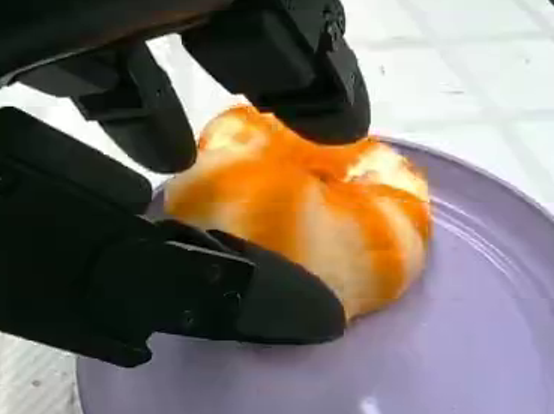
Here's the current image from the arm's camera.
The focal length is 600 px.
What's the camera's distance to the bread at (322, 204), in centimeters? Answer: 20.6 centimeters
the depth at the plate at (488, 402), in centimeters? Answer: 22.0 centimeters
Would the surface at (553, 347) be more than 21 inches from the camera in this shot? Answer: No
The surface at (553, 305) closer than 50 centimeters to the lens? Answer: Yes
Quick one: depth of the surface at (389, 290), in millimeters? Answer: 224 millimeters
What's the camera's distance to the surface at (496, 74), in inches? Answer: 15.1 inches
